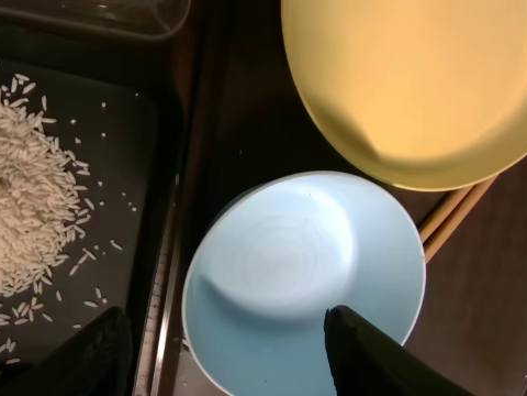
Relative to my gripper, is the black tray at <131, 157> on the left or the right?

Left!

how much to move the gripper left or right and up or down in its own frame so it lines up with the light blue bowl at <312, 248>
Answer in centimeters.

The gripper should go 5.1 centimeters right and 4.6 centimeters down.

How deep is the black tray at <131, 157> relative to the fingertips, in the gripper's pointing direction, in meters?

0.101 meters forward.

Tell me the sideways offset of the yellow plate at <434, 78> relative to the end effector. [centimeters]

Best guess: 12.0 centimeters right.

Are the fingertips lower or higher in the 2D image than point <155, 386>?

In the 2D image, the fingertips appear higher than point <155, 386>.

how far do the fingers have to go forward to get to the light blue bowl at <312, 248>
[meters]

Roughly 0.104 meters ahead of the tips.

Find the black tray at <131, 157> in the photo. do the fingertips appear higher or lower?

In the photo, the fingertips appear lower than the black tray at <131, 157>.

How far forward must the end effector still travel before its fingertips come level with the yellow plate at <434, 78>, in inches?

Estimated 5.6 inches.

